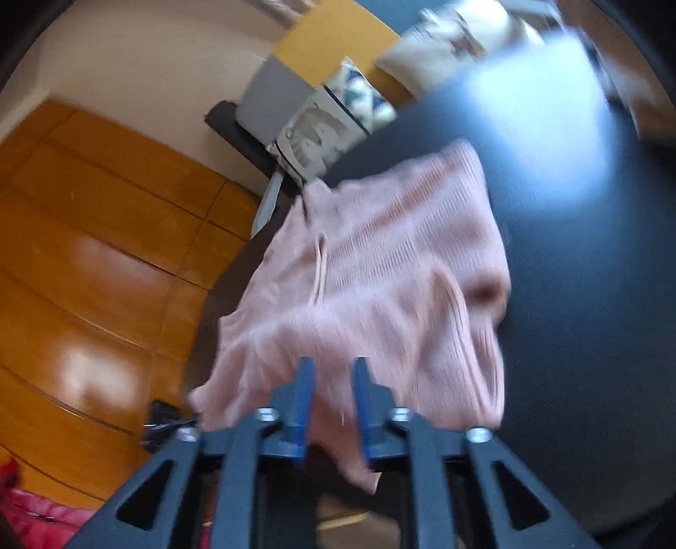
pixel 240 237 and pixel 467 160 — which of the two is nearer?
pixel 467 160

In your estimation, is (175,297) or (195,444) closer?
(195,444)

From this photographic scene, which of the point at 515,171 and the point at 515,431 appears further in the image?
the point at 515,171

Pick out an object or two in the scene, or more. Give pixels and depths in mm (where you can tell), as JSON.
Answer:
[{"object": "pink knit sweater", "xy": [380, 270]}, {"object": "black tabletop", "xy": [571, 262]}, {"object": "cushions", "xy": [321, 127], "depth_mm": 771}, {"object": "drawstring", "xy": [320, 270], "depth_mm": 283}, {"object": "wooden floor", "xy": [106, 254]}]

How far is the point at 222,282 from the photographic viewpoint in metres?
0.977

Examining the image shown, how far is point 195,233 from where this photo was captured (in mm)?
1236

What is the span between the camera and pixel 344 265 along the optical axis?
25.3 centimetres

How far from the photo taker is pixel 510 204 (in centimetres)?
16.4

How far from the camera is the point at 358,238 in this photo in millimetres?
258

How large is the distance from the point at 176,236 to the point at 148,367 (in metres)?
0.674

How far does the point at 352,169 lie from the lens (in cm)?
42.1

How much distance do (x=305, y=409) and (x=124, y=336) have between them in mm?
1215

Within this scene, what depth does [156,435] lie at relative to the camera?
0.363m

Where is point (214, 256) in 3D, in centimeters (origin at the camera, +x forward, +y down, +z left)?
(127.9, -22.1, 62.8)

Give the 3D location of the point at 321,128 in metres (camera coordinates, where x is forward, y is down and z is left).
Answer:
(0.773, -0.594, 0.039)

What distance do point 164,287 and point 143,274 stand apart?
13.0 cm

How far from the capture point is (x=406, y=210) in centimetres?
22.7

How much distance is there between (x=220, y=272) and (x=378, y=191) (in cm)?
118.9
